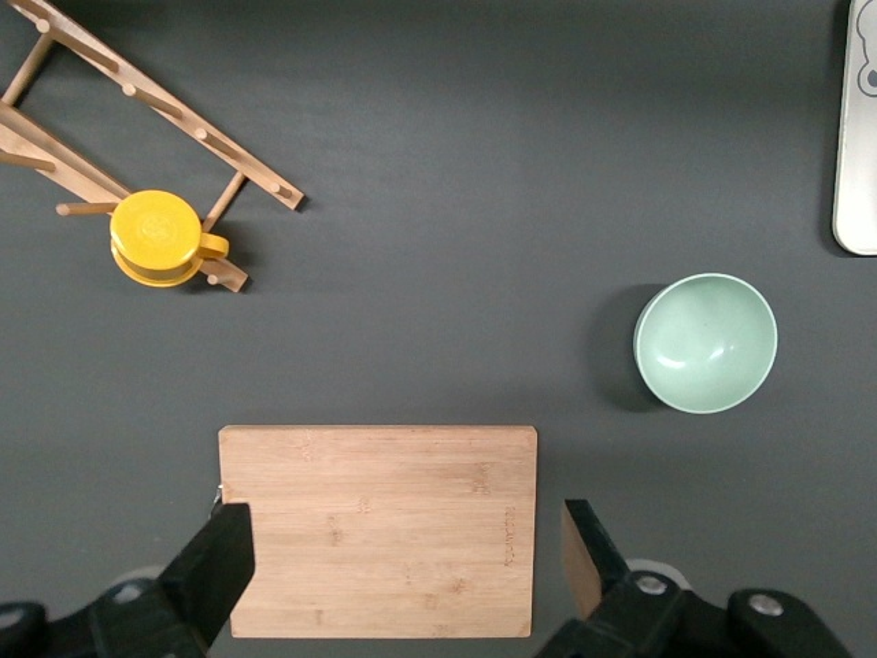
the yellow cup at <159, 246>/the cutting board at <393, 531> farther from lens:
The cutting board
range the yellow cup at <159, 246> to the cutting board at <393, 531>:
36.0 cm
the yellow cup at <159, 246> measured width:
8.6 cm
